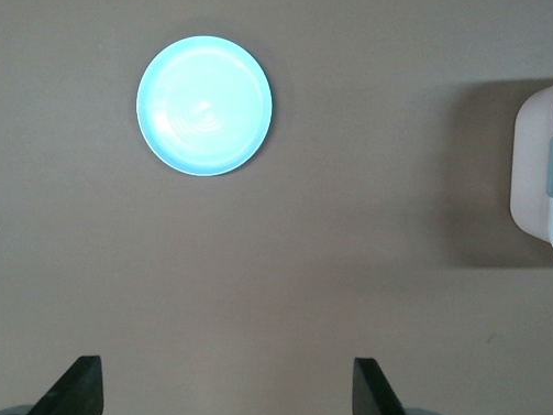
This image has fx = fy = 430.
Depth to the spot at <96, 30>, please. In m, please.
0.58

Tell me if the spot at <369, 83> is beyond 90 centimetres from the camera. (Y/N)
N

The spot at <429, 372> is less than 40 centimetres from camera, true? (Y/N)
N

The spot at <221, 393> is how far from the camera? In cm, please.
64

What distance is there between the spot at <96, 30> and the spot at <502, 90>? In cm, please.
56

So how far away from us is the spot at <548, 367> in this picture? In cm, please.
63

